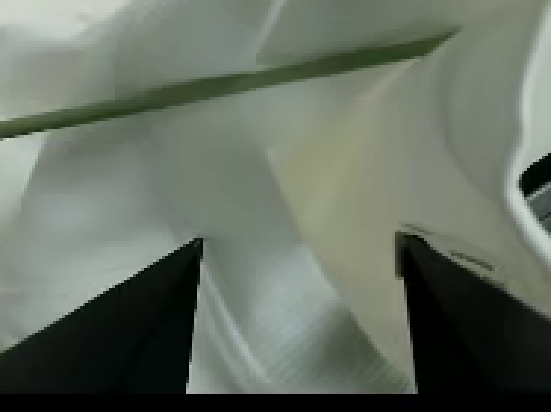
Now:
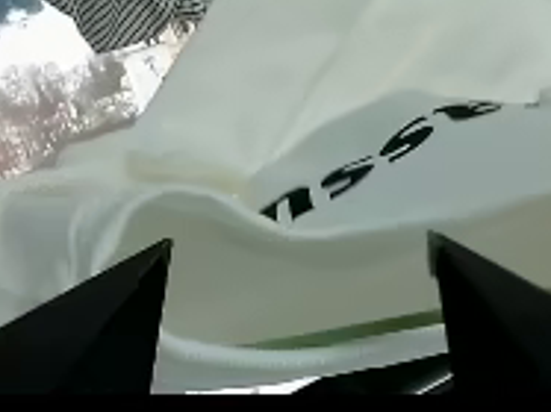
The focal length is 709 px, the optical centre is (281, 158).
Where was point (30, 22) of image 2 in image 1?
out of view
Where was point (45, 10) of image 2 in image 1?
out of view
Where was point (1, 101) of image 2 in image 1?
out of view
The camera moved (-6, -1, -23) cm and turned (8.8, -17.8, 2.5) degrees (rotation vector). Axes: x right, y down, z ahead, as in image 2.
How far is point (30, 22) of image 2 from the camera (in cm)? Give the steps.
Same point in image 1: out of view, so can't triangulate
Depth ≈ 50.7 cm
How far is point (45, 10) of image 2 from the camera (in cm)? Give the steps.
Same point in image 1: out of view, so can't triangulate
Depth ≈ 50.8 cm
